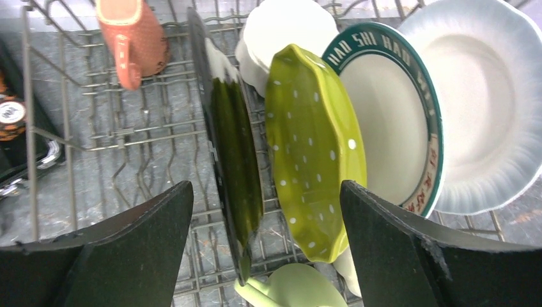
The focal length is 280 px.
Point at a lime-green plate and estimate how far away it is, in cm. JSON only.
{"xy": [315, 142], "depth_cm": 23.6}
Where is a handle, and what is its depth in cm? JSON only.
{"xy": [128, 70], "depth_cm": 30.3}
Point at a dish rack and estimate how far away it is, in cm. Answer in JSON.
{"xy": [134, 140], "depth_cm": 34.7}
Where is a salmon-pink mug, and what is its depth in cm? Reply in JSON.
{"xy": [132, 31], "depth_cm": 28.0}
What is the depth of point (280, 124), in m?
0.325
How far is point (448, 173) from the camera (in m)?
0.281
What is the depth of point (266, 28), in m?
0.336
